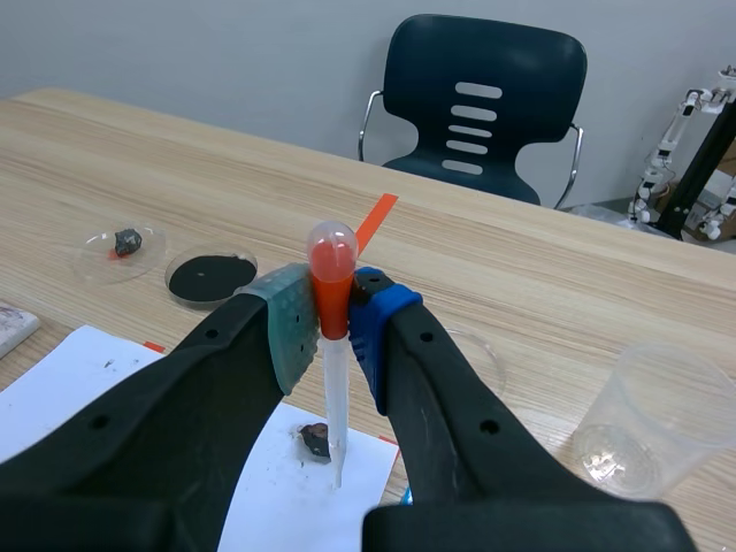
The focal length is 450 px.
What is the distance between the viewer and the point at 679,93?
4.987 ft

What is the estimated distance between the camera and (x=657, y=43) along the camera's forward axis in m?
1.38

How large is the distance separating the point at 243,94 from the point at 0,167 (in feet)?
2.23

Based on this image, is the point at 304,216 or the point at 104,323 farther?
the point at 304,216

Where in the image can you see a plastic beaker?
(649, 419)

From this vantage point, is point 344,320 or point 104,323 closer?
point 344,320

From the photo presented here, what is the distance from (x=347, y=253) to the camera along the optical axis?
0.318 feet

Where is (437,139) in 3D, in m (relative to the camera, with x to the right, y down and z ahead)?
(0.165, -0.354, 1.188)

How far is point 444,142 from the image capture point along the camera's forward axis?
3.887ft

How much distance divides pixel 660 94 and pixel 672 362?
1.59m

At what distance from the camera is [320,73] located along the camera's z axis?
45.03 inches

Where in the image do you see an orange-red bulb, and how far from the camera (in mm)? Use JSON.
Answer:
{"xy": [330, 276], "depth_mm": 99}

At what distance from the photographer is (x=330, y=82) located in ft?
3.81

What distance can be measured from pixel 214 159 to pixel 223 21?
619 millimetres

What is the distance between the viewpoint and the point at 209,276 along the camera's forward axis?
452mm

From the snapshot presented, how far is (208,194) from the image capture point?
56.4 cm

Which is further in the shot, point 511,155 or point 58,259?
point 511,155

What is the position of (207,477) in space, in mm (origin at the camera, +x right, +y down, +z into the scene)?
(-28, 35, 76)

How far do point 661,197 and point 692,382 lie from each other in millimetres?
1719
